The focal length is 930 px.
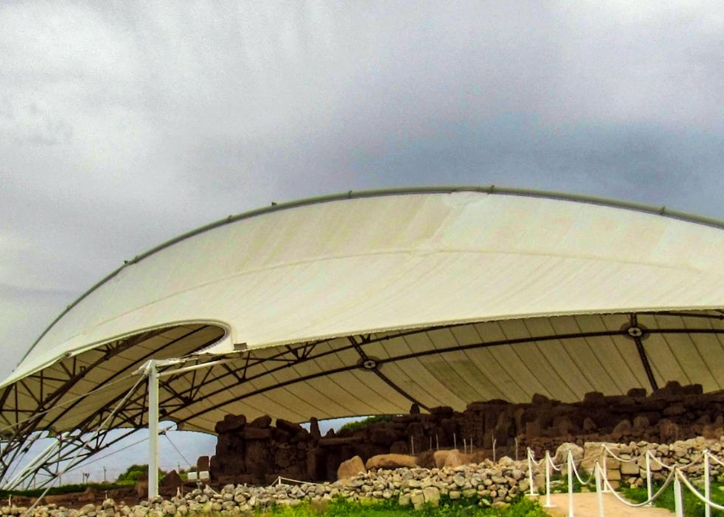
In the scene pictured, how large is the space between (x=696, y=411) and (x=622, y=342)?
464 cm

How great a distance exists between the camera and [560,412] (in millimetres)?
22347

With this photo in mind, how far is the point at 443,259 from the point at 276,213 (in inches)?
260

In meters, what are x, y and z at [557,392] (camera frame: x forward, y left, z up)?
(28.82, -6.03, -4.17)

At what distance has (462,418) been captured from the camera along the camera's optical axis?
78.1 feet

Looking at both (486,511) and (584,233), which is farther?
(584,233)

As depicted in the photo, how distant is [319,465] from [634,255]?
9416mm

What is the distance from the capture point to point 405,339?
2660 cm

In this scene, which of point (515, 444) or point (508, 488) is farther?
point (515, 444)

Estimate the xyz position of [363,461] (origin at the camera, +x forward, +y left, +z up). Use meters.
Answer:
(21.59, -0.03, -4.77)

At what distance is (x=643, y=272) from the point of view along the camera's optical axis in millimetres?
20508

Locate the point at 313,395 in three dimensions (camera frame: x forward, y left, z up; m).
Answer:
(29.71, 1.56, -4.42)

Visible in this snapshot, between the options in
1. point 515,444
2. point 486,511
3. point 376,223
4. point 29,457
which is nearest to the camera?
point 486,511

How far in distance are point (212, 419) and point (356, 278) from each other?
12.4 meters

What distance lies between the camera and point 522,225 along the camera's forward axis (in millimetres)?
23422

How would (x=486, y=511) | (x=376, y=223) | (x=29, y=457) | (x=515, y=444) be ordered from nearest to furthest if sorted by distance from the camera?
(x=486, y=511) < (x=515, y=444) < (x=376, y=223) < (x=29, y=457)

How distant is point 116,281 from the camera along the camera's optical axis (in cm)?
2917

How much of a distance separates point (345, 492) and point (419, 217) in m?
9.38

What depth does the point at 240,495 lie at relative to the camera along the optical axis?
17850 mm

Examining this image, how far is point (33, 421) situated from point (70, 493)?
116 inches

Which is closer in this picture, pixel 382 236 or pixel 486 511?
pixel 486 511

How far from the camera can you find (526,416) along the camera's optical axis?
2266cm

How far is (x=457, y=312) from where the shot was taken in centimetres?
1895
